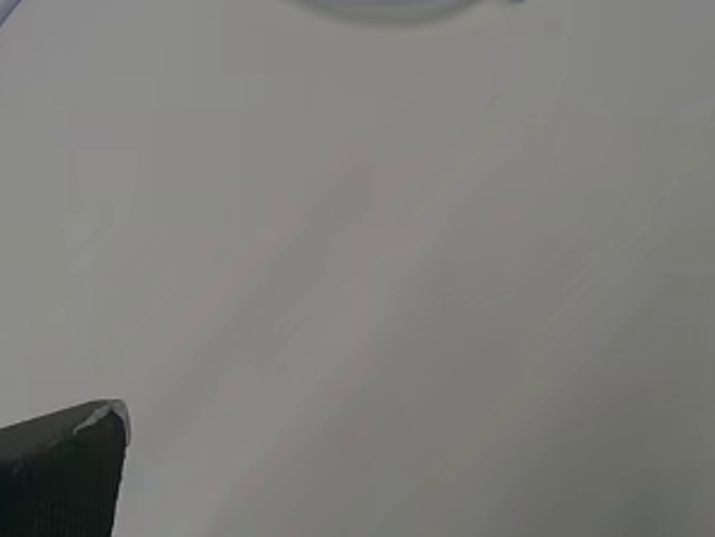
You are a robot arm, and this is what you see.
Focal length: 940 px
Measured from the camera, the point at (471,329) is 20 cm away.
A straight line from the point at (514,267) to the point at (559,400) would be 3 cm long.
From the viewpoint of this photo, the point at (279,357) is 20 cm away.
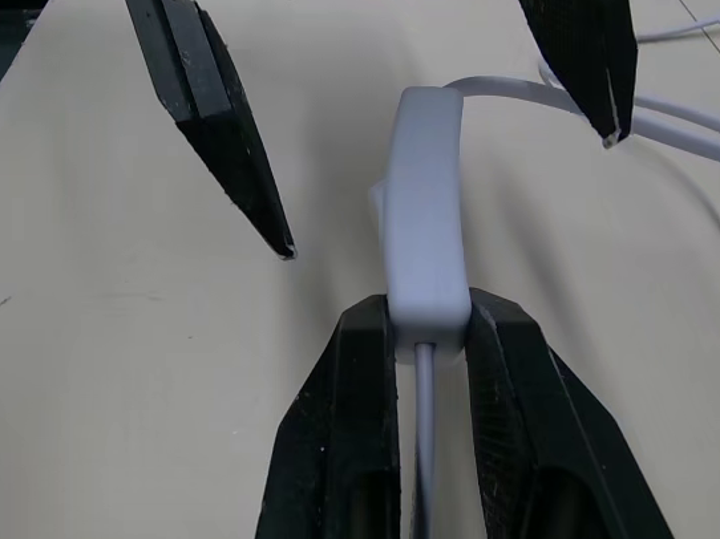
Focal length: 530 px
Measured from the camera, the point at (395,39) is 29 cm away.
A straight line from the switch at (429,230) to the point at (315,191) would be 14 cm long.
From the viewpoint of this photo, the switch at (429,230) is 9 cm away.
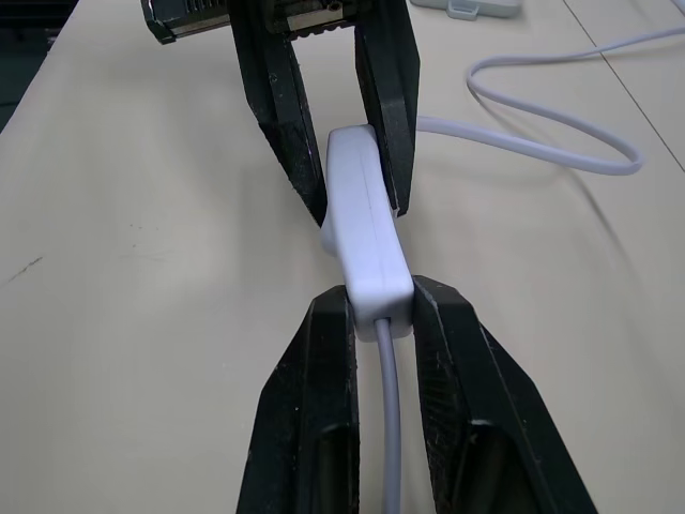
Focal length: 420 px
Measured from the camera, the point at (608,106) is 29 cm away.
A straight line from the point at (608,106) to the point at (400,291) would be 29 cm long.
From the viewpoint of this photo, the point at (177,295) is 18 cm away.
